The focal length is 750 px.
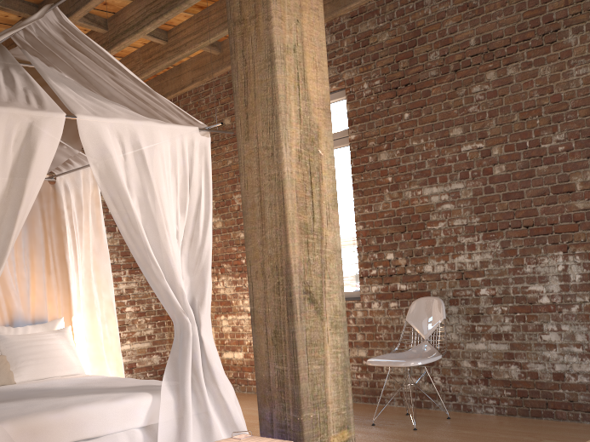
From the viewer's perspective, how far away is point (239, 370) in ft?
24.8

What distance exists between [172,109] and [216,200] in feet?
9.92

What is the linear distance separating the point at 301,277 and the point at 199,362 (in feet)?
6.09

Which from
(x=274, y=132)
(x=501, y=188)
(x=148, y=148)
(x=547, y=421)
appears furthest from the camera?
(x=501, y=188)

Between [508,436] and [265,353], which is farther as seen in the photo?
[508,436]

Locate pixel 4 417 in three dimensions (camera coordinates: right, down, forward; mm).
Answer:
(-1543, 1056, 4111)

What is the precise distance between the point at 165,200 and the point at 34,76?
5.00ft

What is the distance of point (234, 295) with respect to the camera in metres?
7.59

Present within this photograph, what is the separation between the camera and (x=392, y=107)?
6.01 metres

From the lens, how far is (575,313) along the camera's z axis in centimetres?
480

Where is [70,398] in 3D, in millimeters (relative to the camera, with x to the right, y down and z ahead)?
(-1348, 1072, 4611)

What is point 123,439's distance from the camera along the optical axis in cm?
436

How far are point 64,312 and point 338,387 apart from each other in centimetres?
406

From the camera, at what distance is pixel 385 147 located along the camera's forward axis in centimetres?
607

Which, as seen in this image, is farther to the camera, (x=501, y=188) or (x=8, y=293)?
(x=8, y=293)

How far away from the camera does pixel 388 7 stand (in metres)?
6.04

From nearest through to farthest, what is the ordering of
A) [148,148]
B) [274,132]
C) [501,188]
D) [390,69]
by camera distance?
[274,132]
[148,148]
[501,188]
[390,69]

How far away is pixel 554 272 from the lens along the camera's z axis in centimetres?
491

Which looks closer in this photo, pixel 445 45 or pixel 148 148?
pixel 148 148

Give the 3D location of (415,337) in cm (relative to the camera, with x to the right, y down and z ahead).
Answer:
(92, 88, 560)

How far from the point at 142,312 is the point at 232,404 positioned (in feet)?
12.8

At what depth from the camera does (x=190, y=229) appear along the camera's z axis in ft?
15.5

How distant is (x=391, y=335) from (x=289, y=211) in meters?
3.30
